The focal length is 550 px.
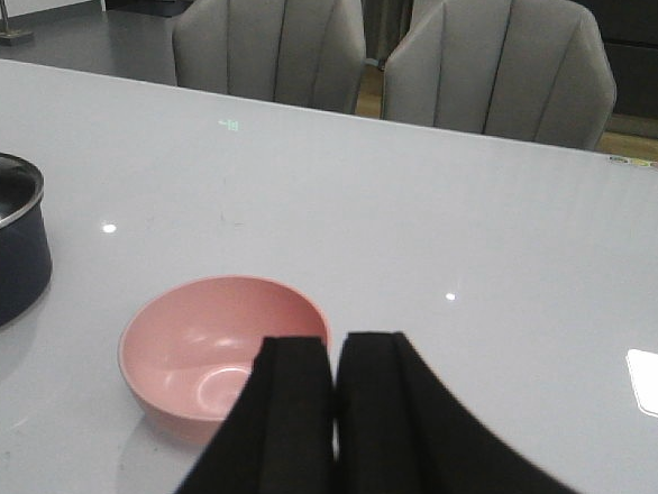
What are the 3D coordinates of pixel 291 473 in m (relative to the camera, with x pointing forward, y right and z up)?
(0.079, -0.005, -0.032)

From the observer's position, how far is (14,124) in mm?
780

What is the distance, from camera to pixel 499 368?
45.2 centimetres

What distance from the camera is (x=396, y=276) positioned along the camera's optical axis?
1.789 ft

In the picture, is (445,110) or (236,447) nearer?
(236,447)

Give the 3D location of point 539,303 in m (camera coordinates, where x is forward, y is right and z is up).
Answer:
(0.531, 0.199, -0.053)

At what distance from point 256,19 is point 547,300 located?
113.2cm

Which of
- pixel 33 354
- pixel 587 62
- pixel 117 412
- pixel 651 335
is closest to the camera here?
pixel 117 412

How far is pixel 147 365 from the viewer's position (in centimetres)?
37.8

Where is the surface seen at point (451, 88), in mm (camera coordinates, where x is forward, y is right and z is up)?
(1294, 289, 373)

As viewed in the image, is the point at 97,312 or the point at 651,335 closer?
the point at 97,312

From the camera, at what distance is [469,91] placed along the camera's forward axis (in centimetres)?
129.9

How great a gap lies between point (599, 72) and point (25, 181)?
1.093 m

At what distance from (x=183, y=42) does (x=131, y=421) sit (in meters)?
1.170

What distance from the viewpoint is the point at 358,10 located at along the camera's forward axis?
1.308 metres

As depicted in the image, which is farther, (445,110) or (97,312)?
(445,110)

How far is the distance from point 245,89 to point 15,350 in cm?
114.1

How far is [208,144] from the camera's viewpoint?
776 mm

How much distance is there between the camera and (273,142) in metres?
0.798

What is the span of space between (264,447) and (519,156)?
815mm

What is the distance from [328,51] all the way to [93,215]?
2.924 ft

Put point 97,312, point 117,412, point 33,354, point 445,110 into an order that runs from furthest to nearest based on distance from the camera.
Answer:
point 445,110, point 97,312, point 33,354, point 117,412

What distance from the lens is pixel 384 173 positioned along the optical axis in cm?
74.1
